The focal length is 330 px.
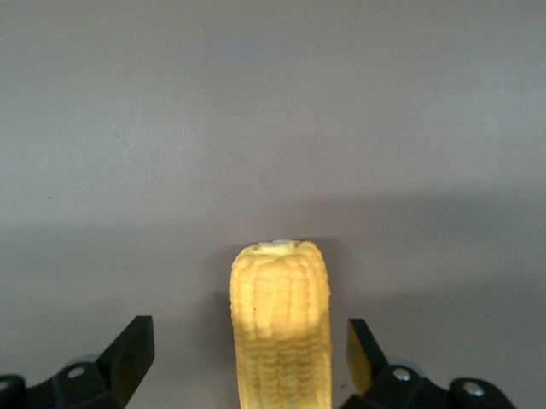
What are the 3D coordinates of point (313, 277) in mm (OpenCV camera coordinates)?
(18, 33, 154)

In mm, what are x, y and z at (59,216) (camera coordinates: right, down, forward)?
(-131, 7, 199)

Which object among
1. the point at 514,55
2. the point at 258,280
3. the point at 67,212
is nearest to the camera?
the point at 258,280

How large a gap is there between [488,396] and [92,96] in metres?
0.23

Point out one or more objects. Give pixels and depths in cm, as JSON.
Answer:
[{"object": "stiff corn", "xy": [281, 327], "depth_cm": 15.0}]

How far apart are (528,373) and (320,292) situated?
0.463 feet

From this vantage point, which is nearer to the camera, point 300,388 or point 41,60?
point 300,388

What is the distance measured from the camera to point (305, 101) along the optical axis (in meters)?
0.18

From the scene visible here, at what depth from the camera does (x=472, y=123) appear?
0.587 feet

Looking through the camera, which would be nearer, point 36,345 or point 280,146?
point 280,146

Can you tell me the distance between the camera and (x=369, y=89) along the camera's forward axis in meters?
0.18

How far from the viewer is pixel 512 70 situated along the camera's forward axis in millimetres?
175

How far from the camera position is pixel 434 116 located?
0.18 metres

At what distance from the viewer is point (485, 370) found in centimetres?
19.1

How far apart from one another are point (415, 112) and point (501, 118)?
0.152 feet

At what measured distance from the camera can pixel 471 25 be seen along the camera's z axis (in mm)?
174

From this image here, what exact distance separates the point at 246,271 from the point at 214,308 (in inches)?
2.28

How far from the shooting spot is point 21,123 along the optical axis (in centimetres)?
19.5
